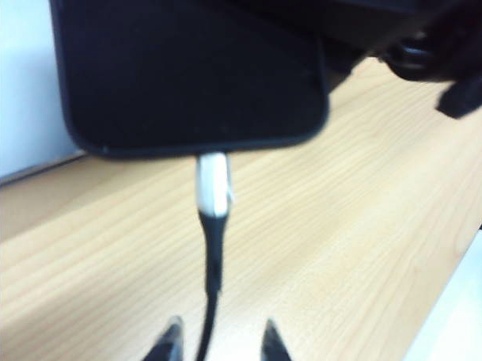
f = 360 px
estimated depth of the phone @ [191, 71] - 11.0 centimeters.
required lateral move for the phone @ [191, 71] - Left.
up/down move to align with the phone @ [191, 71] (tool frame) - Up: 5.8 centimeters.
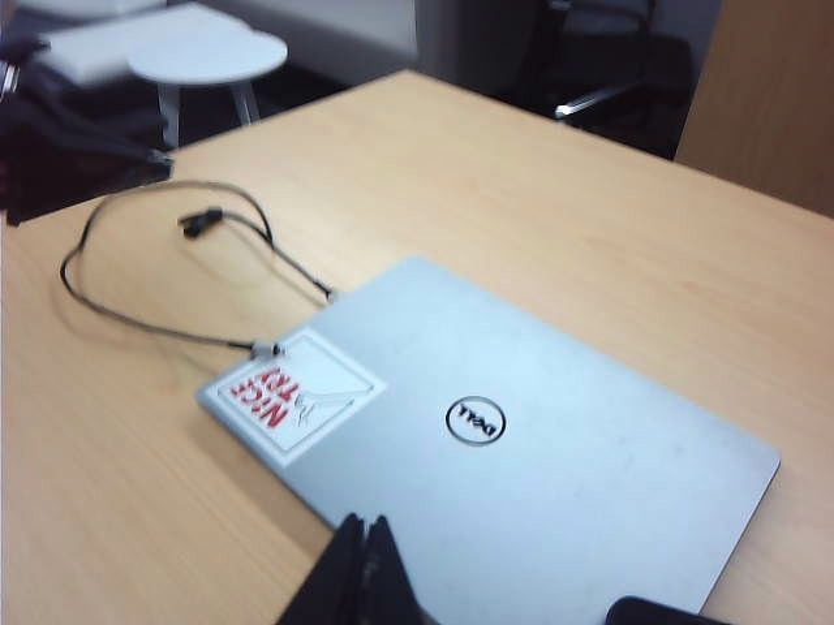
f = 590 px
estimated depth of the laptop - 38.3 centimeters.
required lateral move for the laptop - Right.
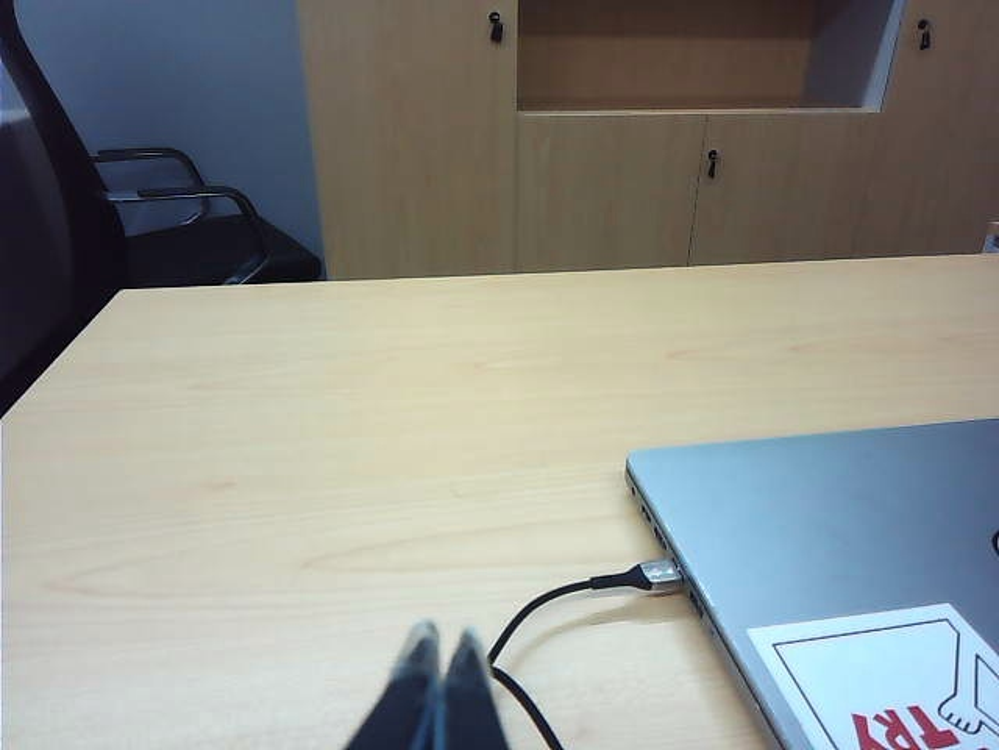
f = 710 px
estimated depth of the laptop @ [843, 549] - 32.6 centimeters.
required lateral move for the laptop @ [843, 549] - Right.
